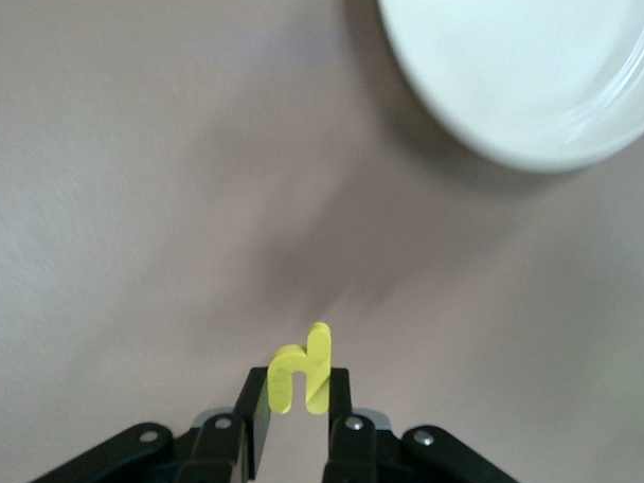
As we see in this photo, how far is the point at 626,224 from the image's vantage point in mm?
258

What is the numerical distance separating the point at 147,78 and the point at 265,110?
53 millimetres

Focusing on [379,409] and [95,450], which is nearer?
[95,450]

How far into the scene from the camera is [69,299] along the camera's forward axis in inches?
7.57

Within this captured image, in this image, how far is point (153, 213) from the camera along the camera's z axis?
0.634ft

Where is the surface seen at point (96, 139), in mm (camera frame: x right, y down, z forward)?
(-100, -45, 182)

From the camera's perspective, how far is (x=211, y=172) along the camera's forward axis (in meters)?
0.196

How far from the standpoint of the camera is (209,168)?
0.640 feet

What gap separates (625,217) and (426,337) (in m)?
0.151

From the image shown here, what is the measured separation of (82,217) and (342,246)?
0.125 m

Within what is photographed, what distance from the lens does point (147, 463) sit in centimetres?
10.3

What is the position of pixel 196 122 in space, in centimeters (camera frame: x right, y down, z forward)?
(-5.8, -5.5, 19.0)

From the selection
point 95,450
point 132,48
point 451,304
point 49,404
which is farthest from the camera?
point 451,304

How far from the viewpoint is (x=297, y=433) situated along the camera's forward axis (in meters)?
0.234

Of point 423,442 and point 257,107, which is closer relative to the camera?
point 423,442

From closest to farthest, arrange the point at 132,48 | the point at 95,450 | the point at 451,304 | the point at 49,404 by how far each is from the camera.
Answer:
the point at 95,450
the point at 132,48
the point at 49,404
the point at 451,304

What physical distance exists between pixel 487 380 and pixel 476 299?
5.8 cm

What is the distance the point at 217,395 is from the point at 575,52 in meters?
0.270

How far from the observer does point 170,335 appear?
0.206 metres

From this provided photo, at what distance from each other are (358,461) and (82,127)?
6.86 inches

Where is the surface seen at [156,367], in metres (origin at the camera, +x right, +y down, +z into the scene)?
(-0.084, 0.064, 0.208)

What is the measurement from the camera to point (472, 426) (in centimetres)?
26.2

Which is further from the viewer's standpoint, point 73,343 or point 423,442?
point 73,343
